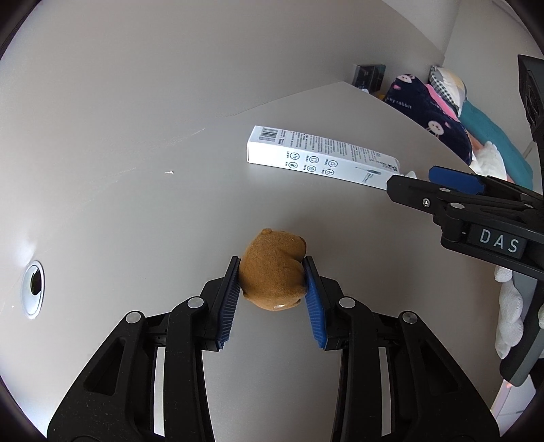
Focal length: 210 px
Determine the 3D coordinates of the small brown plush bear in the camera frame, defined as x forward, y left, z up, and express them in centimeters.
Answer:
(9.6, 0.1, -2.7)
